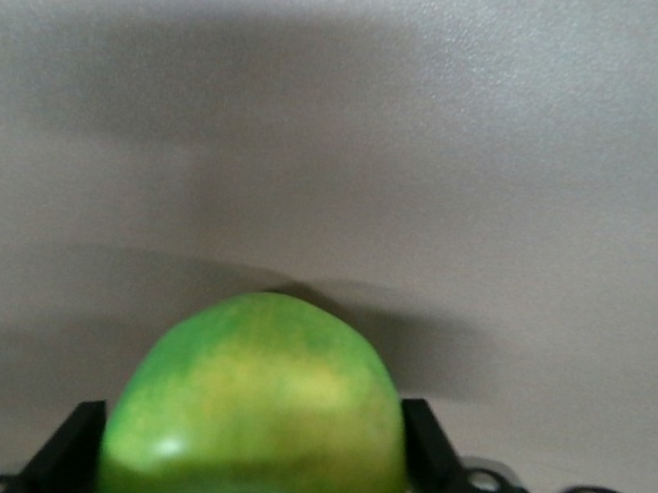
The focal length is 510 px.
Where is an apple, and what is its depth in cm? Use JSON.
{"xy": [255, 427], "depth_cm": 10.8}
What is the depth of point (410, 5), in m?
0.13
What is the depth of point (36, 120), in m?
0.15
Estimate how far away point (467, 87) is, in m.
0.14
